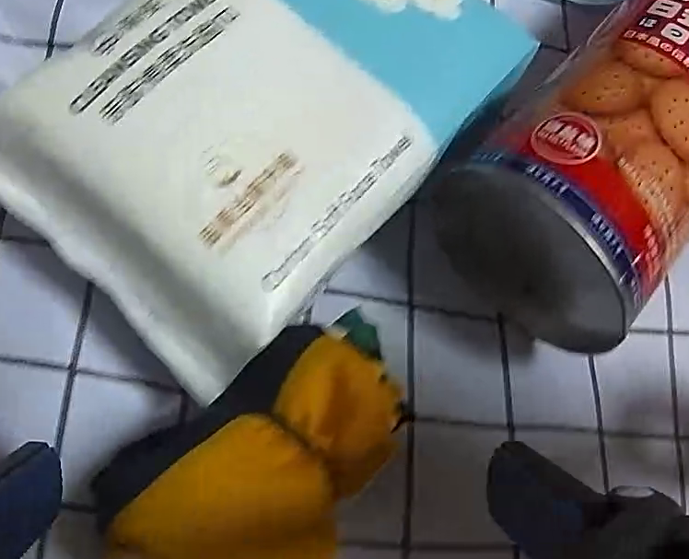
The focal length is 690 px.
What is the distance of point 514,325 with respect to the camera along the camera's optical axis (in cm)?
23.4

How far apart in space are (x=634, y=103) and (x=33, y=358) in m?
0.194

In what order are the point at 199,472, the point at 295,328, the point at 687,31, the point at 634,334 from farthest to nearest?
the point at 634,334
the point at 687,31
the point at 295,328
the point at 199,472

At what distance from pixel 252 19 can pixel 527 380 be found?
5.66 inches

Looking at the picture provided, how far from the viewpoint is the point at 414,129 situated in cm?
18.7

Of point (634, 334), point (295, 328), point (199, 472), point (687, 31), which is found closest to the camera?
point (199, 472)

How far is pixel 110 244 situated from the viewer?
170mm

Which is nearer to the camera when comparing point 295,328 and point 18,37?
point 295,328

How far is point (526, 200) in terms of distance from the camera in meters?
0.181

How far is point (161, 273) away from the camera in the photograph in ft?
0.543

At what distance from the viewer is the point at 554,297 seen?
204 millimetres

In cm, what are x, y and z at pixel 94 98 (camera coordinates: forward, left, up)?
(16.5, 6.4, 4.7)

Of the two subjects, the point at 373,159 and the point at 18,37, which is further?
the point at 18,37

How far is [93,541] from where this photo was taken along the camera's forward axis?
175mm

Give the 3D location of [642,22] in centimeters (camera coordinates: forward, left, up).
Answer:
(20.6, -10.2, 8.6)

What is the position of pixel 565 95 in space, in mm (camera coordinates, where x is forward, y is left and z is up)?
(197, -68, 55)

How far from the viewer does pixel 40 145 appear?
0.537ft

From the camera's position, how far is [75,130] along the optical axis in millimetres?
162

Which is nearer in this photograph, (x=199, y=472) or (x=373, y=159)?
(x=199, y=472)

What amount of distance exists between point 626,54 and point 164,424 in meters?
0.183

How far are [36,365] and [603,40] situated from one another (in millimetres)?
208

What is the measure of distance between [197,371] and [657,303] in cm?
17.1

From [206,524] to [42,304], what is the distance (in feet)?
0.299
